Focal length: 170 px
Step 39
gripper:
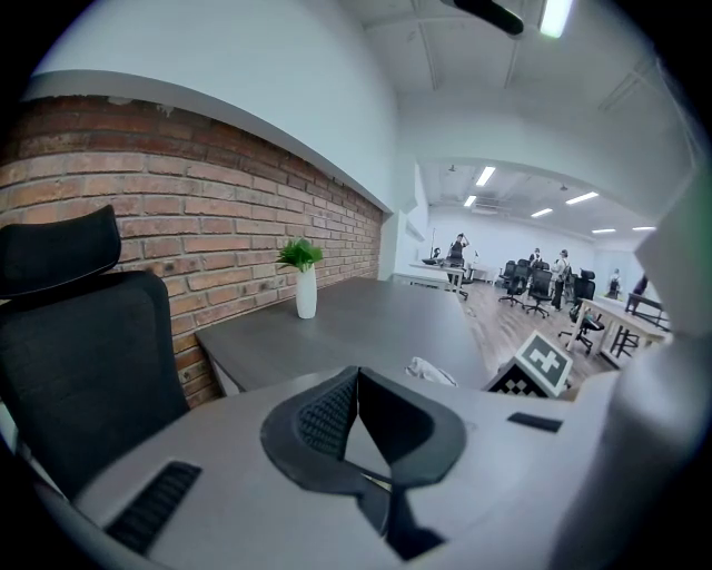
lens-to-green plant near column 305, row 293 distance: 57.8 centimetres.
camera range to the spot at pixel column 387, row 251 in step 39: 193.7 centimetres.
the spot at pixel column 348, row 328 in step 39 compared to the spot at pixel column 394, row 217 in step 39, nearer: The spot at pixel column 348, row 328 in step 39.
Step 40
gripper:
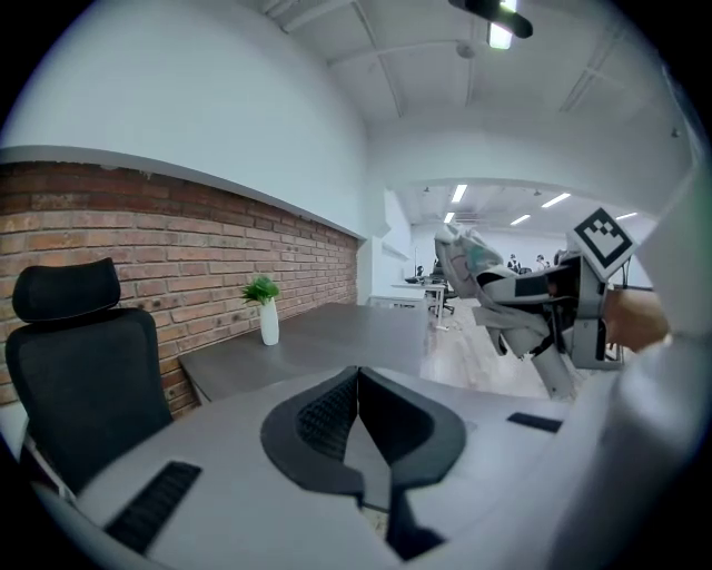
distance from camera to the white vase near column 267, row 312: 63.5 centimetres.
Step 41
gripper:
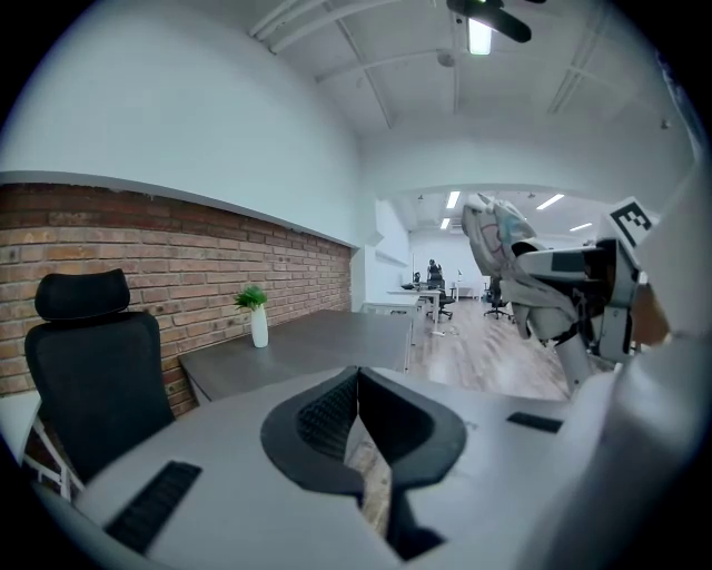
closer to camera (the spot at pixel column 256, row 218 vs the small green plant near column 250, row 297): The small green plant near column 250, row 297.
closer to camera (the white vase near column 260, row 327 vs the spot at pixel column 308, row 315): The white vase near column 260, row 327.
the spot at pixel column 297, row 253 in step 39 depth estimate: 49.6 centimetres.
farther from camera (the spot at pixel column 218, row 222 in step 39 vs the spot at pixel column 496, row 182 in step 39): The spot at pixel column 496, row 182 in step 39.
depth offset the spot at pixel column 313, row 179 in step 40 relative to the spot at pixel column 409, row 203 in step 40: -372.2 centimetres.
